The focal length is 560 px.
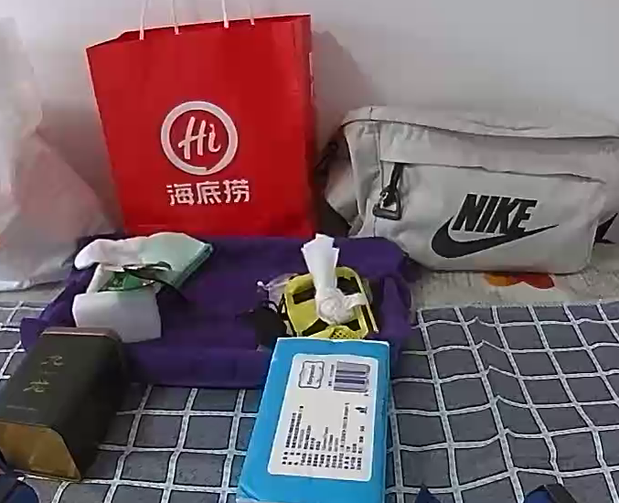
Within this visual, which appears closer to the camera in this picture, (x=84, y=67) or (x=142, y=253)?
(x=142, y=253)

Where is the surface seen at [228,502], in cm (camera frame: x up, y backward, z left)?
(-17.8, -37.1, 5.8)

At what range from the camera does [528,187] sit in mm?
586

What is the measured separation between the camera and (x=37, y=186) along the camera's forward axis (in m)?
0.574

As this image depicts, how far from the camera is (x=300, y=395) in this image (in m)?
0.384

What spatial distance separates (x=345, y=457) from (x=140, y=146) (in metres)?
0.429

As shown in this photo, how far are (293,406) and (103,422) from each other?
0.168 meters

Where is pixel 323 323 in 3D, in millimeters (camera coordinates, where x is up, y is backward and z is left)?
(-64, -503, -12)

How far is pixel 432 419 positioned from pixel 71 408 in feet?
0.927

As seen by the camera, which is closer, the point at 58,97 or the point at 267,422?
the point at 267,422

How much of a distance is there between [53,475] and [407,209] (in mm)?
441

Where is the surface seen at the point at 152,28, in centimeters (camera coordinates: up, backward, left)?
(28.4, -65.0, 19.1)

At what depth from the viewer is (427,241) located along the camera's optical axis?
24.20 inches

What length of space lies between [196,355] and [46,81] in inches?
18.69

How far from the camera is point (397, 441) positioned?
414 millimetres

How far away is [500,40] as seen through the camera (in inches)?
25.64

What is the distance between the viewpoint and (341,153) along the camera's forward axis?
67.7cm

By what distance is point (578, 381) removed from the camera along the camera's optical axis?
46.2 centimetres

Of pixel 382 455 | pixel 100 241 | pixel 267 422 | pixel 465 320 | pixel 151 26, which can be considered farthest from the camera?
pixel 151 26

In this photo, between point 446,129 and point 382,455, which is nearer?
point 382,455

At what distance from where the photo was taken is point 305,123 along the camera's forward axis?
0.604 metres

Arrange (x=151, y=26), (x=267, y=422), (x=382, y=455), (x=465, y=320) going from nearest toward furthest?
(x=382, y=455), (x=267, y=422), (x=465, y=320), (x=151, y=26)

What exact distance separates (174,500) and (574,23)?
70.2 cm
